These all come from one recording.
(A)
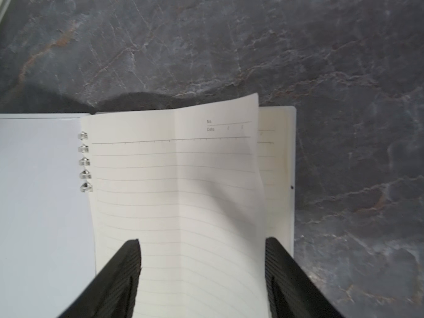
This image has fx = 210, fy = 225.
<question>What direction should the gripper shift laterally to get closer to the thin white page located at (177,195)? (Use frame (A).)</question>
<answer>left</answer>
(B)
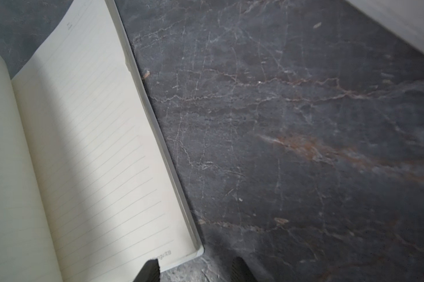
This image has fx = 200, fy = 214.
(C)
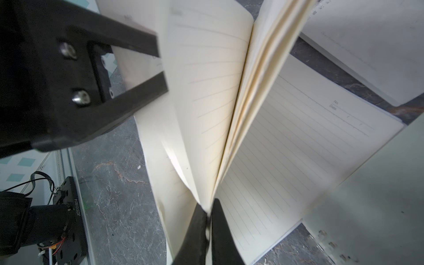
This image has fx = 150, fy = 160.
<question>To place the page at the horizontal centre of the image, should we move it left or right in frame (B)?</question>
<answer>right</answer>
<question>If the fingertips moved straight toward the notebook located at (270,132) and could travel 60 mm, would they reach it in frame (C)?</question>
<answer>No.</answer>
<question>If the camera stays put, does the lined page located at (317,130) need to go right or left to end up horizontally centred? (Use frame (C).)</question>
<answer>left</answer>
